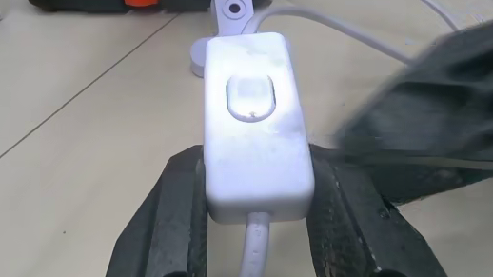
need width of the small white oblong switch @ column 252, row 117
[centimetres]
2.3 cm
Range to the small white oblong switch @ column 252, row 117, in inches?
3.4 in
